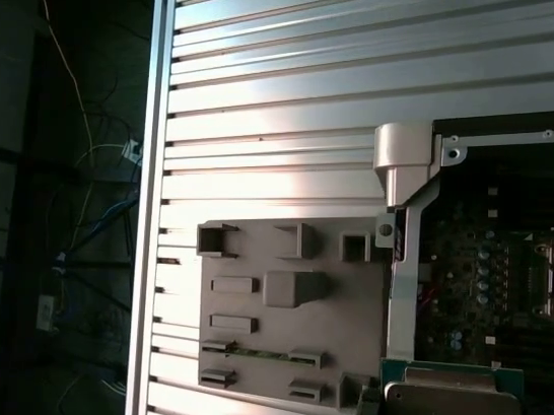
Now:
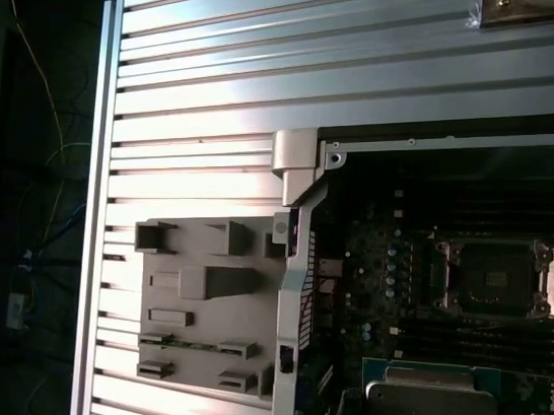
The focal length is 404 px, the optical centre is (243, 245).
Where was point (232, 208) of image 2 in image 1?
[299, 209]
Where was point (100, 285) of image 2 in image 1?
[155, 290]
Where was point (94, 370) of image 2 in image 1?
[149, 378]
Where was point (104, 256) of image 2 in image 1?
[158, 259]
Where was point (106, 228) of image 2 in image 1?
[159, 231]
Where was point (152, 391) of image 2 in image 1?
[212, 400]
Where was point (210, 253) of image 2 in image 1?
[278, 256]
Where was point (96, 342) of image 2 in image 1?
[151, 349]
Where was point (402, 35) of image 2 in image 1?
[486, 20]
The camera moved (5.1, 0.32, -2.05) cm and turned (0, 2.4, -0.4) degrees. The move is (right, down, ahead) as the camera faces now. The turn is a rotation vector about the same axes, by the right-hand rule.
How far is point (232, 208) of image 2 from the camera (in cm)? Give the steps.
Same point in image 1: (299, 209)
Lens distortion: small
Corrected for the turn = (299, 209) rotated by (0, -2.4, 0.4) degrees = (282, 210)
Disparity in x = 282 - 232 = 50 px
Pixels from centre = 282 - 243 = 39 px
Depth = (focal length × move right - pixels from centre × move ahead) / disparity = (404 × 5.1 - 39 × (-2.05)) / 50 = (2060.4 - (-79.95)) / 50 = 2140.35 / 50 = 42.8 cm
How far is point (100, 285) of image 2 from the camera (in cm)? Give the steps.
Same point in image 1: (155, 290)
Lens distortion: small
Corrected for the turn = (155, 290) rotated by (0, -2.4, 0.4) degrees = (137, 290)
Disparity in x = 137 - 100 = 37 px
Pixels from centre = 137 - 243 = -106 px
Depth = (focal length × move right - pixels from centre × move ahead) / disparity = (404 × 5.1 - (-106) × (-2.05)) / 37 = (2060.4 - 217.3) / 37 = 1843.1 / 37 = 49.8 cm
